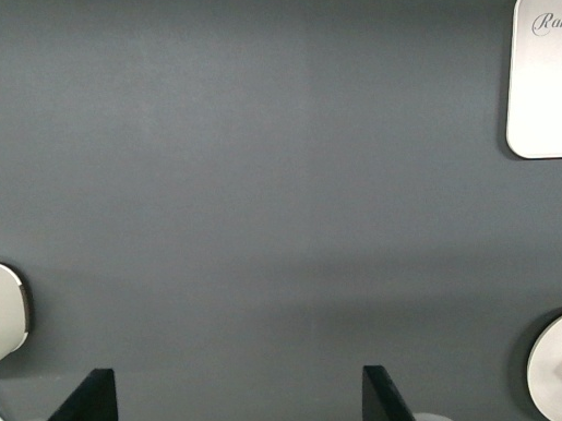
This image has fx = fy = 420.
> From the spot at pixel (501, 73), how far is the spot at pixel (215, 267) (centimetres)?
Best guess: 46.8 centimetres.
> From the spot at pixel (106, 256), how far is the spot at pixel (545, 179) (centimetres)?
Best guess: 62.4 centimetres.
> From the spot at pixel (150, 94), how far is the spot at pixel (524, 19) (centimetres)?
Best guess: 50.0 centimetres.
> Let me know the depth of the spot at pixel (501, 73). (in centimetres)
Approximately 58.1 centimetres.
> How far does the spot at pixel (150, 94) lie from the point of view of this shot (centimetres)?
About 56.1 centimetres from the camera.
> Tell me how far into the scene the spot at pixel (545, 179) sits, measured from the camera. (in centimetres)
Roughly 60.1 centimetres.
